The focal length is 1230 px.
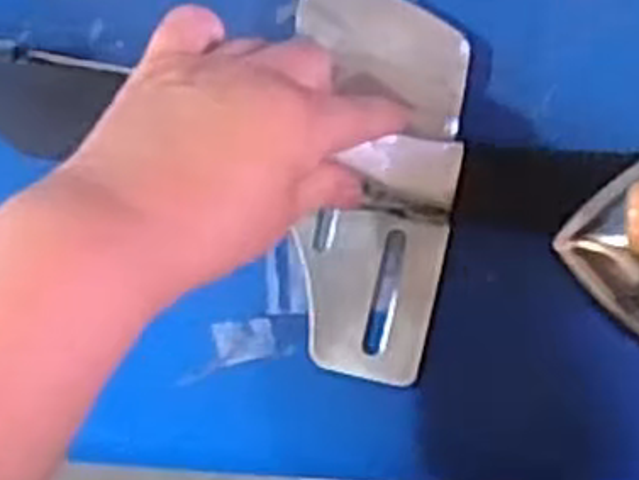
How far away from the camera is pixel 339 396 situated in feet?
1.763

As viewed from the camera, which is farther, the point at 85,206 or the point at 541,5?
the point at 541,5

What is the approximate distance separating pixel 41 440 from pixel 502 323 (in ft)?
0.720

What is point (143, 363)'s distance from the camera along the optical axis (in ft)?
1.802

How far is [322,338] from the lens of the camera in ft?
1.762

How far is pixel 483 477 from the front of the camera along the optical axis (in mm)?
534

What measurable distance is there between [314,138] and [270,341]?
126mm

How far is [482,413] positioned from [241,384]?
4.19 inches

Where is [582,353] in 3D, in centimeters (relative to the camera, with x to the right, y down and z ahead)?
(11.3, 4.9, 52.6)

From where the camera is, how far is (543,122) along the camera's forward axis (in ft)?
1.728

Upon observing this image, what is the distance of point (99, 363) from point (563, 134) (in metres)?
0.230

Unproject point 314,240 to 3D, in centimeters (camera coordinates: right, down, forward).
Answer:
(-0.2, 0.0, 54.0)

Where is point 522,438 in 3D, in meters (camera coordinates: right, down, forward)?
(0.088, 0.086, 0.533)

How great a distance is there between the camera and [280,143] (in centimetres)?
44.3

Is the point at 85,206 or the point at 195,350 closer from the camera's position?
the point at 85,206

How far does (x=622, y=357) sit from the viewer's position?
51.9cm

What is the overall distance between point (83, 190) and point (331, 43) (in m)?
0.170

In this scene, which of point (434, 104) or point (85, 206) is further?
point (434, 104)

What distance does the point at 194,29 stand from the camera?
1.584 feet

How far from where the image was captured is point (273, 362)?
0.543 m

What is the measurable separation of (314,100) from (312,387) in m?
0.144
